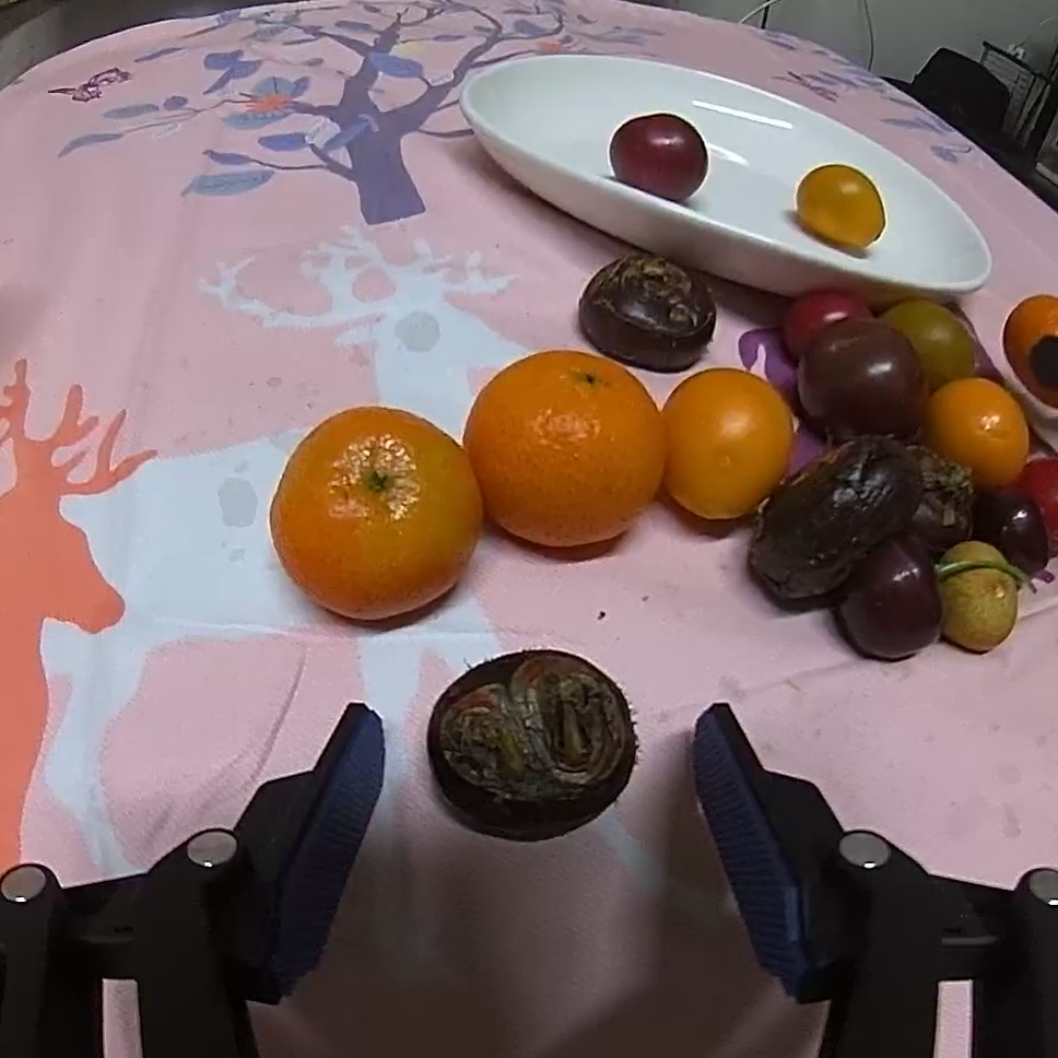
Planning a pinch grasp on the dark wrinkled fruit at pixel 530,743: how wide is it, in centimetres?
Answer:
~3.6 cm
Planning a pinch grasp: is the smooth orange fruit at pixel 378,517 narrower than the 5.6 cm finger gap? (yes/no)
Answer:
Yes
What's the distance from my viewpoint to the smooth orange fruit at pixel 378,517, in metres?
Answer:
~0.121 m
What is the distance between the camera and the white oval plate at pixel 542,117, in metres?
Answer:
~0.285 m
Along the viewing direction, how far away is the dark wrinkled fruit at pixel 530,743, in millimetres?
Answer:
~111 mm
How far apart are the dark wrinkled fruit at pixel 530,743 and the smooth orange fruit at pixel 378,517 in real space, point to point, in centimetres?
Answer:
~4.9 cm
